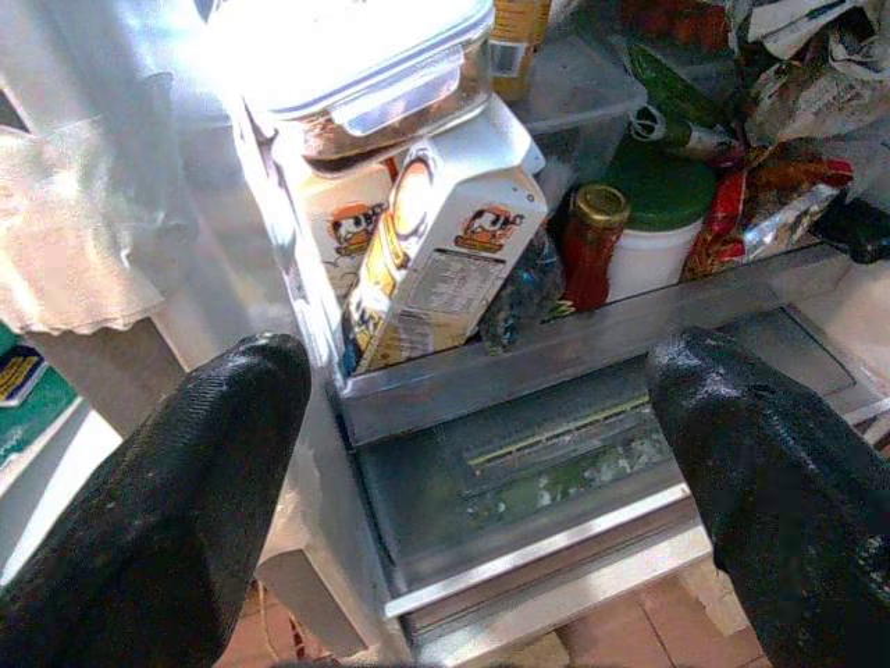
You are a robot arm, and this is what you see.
[request] Please tell me how long the red jar is.
[reply] In real life, the red jar is about 0.093 meters long.
[request] Point to a green-lidded tub, then give the depth in metres.
[reply] column 661, row 208, 0.404 meters
[request] Locate a milk carton with one point.
[reply] column 438, row 252
